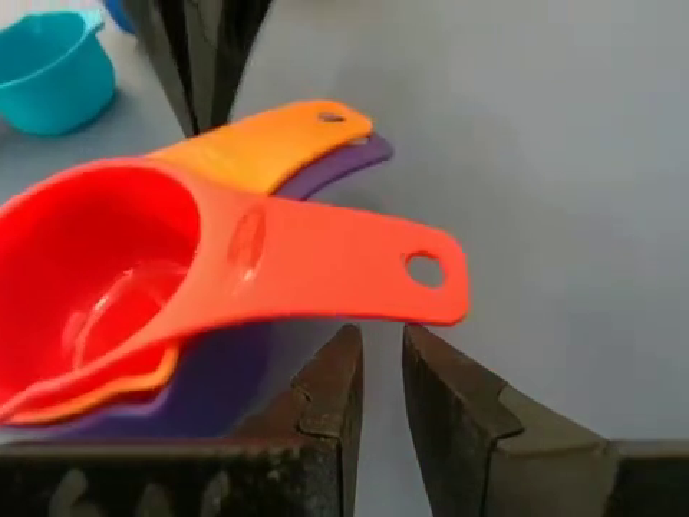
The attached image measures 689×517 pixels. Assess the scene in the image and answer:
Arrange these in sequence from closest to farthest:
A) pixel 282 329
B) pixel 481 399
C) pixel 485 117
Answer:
1. pixel 481 399
2. pixel 282 329
3. pixel 485 117

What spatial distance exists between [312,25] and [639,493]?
302mm

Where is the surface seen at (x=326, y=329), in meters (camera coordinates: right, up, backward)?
(-0.007, -0.025, -0.166)

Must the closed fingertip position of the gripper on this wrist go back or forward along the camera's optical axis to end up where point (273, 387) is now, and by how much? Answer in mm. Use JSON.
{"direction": "forward", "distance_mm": 47}

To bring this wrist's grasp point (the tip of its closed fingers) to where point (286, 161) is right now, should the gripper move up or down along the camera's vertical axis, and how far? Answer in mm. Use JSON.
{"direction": "up", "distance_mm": 48}

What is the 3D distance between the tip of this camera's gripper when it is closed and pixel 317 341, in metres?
0.058

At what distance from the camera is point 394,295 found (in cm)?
10.7

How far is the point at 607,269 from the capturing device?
0.530 feet

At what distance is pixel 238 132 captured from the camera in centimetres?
14.5

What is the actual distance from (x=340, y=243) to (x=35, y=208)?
0.327 ft

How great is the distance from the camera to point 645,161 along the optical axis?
186 millimetres

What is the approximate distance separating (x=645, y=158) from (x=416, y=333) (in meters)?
0.148

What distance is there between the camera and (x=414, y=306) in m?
0.106

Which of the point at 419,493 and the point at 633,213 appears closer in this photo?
the point at 419,493

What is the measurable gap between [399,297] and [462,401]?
41 millimetres

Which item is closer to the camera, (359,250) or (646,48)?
(359,250)

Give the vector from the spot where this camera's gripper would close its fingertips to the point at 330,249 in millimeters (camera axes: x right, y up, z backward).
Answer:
(-12, 22, -4)

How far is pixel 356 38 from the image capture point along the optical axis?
27.0 cm

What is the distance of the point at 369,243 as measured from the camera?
0.115 m

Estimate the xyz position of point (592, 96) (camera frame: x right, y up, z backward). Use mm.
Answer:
(112, 73, -211)

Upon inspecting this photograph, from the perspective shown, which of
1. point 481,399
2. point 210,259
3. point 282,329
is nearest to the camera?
point 481,399

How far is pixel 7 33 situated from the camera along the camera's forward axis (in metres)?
0.260

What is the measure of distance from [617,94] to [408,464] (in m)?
0.186

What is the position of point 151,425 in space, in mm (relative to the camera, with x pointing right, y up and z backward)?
(-46, -40, -110)

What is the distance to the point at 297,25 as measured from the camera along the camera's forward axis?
29.0 cm

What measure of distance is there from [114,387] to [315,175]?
0.253 ft

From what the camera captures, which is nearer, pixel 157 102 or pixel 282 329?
pixel 282 329
